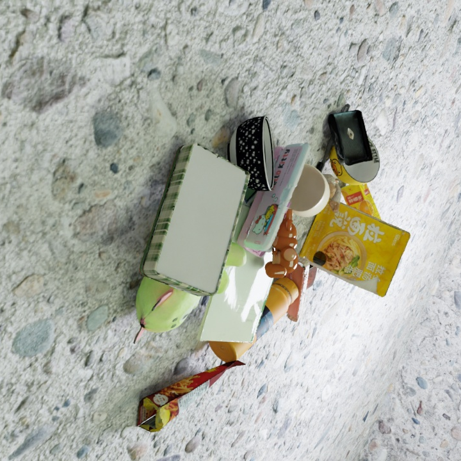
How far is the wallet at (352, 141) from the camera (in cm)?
124.3
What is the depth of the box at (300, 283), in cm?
134.2
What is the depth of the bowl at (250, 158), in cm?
95.3
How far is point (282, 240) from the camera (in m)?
1.074
